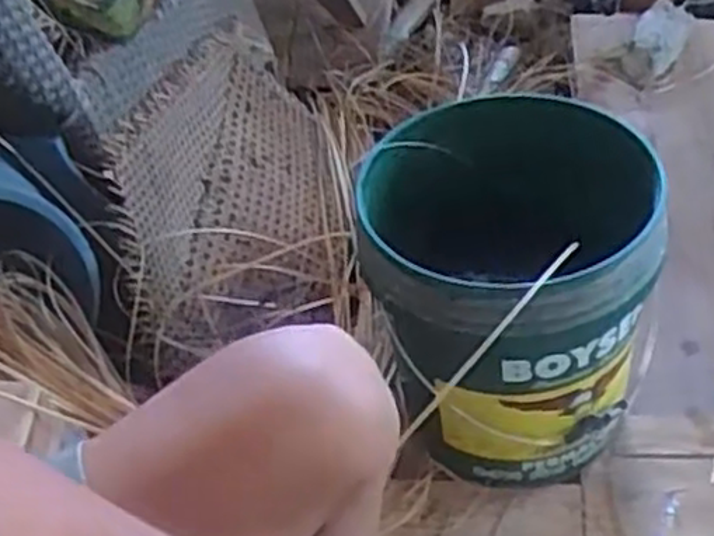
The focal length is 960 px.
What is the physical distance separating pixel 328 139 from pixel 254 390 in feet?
2.88

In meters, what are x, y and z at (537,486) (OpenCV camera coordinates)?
(0.193, 0.233, 1.014)

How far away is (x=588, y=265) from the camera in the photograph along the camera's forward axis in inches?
31.63

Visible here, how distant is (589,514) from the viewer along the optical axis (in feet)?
3.25

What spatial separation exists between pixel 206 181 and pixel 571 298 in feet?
1.71

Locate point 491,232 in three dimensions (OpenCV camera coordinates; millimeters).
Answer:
(144, -38, 1018)

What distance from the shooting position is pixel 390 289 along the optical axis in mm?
876

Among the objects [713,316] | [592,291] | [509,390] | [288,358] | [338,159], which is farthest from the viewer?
[338,159]

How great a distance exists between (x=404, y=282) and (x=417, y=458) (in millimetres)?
282

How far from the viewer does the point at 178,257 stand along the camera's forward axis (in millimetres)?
1037

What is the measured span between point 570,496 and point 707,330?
29.7 cm

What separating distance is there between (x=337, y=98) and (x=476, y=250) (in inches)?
20.38

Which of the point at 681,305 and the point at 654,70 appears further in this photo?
the point at 654,70

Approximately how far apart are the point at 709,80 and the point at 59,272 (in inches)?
39.93

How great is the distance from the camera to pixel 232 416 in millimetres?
506

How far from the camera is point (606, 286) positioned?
0.81 meters

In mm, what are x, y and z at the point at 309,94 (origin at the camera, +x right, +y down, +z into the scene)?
(-72, -262, 1452)

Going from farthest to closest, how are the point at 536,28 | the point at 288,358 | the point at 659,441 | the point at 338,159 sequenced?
the point at 536,28 > the point at 338,159 > the point at 659,441 > the point at 288,358

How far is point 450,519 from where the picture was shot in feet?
3.29

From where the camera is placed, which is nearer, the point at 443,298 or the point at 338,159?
the point at 443,298

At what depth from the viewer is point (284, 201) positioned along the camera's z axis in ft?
4.01

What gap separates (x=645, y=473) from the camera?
1.02m

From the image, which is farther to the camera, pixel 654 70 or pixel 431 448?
pixel 654 70
